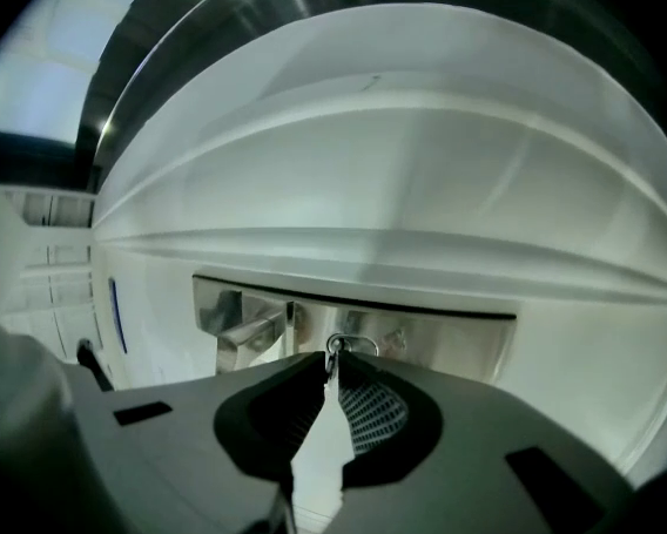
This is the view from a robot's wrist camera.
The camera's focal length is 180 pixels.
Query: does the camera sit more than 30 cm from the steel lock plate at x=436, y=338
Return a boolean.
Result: False
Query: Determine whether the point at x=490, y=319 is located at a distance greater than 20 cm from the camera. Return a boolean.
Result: False
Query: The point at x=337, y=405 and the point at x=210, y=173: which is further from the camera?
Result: The point at x=337, y=405.
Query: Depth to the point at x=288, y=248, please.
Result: 10.9 cm.
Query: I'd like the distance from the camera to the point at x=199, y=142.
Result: 10.1 cm.
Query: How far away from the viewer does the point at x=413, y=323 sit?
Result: 11.3 cm.
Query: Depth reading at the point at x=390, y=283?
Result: 9.8 cm.
